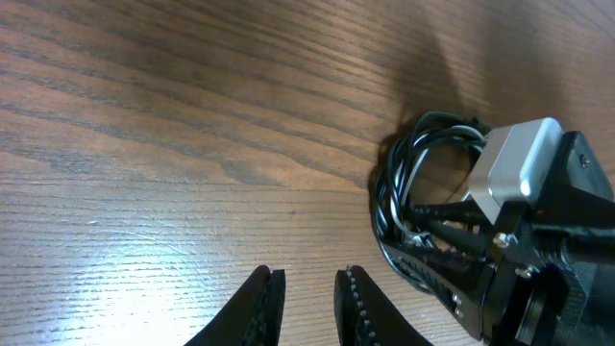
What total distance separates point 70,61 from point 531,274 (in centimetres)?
24.0

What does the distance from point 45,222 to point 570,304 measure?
0.812 feet

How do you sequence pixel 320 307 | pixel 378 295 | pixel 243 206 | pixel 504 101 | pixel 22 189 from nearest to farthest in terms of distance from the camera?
pixel 378 295 → pixel 22 189 → pixel 243 206 → pixel 320 307 → pixel 504 101

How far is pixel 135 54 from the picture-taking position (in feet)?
0.506

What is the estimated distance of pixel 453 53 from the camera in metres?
0.249

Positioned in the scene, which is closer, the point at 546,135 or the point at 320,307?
the point at 546,135

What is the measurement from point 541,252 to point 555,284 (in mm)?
36

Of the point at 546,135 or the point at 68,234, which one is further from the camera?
the point at 68,234

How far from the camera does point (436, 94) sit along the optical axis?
9.71 inches

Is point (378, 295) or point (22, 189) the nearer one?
point (378, 295)

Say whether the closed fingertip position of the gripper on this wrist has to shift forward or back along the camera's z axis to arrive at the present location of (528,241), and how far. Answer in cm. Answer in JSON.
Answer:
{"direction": "forward", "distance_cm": 2.7}

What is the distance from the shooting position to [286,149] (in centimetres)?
19.6

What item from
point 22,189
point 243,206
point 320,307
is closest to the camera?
point 22,189

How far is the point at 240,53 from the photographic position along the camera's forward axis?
0.176 m

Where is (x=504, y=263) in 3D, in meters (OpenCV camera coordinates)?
(0.095, 0.044, 0.151)

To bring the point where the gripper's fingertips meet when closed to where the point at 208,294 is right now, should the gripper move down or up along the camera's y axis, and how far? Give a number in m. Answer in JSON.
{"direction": "down", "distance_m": 0.039}

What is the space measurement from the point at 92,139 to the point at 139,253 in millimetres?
63

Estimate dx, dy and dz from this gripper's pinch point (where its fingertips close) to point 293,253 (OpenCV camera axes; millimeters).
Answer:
(-10, 19, 113)

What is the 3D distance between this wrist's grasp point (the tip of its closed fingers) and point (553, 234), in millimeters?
98

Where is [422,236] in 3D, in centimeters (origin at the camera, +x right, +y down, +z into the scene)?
(8.1, 4.6, 22.4)

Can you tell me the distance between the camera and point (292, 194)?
0.202m

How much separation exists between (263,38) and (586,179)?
17.0 cm

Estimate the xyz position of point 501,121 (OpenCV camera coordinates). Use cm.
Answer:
(17.6, -4.8, 28.6)

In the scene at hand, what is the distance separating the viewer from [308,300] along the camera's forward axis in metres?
0.218

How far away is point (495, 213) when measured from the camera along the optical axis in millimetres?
137

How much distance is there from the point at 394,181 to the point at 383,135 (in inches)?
1.35

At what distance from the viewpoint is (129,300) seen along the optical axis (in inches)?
6.59
